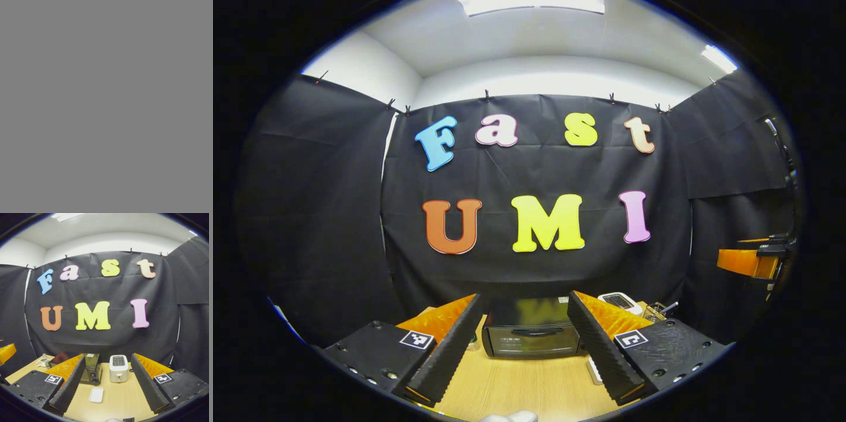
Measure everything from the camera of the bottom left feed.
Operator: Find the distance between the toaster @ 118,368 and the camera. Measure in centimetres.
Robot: Approximately 49.2cm.
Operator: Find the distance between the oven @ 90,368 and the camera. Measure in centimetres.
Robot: It's 46.0cm away.
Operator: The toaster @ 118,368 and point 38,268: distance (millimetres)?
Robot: About 1626mm.
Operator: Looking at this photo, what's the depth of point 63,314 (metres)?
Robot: It's about 0.922m away.
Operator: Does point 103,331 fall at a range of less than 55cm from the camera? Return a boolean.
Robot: false
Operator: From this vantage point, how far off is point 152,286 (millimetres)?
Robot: Somewhere near 818mm.
